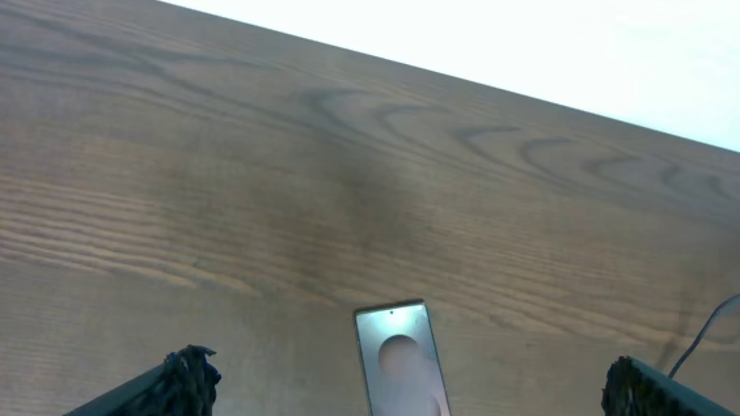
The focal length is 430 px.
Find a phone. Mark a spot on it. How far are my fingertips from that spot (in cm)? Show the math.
Where the fingertips would meet: at (405, 382), depth ≈ 9.5 cm
Phone: at (401, 368), depth ≈ 42.3 cm
Ahead = object depth - fingertip depth = 42.3 - 9.5 = 32.8 cm
Right of the fingertips ≈ -0.7 cm
Down from the fingertips ≈ 10.2 cm
Total distance = √(ahead² + right² + down²) = √(32.8² + (-0.7)² + 10.2²) = 34.4 cm
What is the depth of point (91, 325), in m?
0.369
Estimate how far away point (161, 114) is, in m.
0.465
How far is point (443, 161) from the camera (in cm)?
54.1
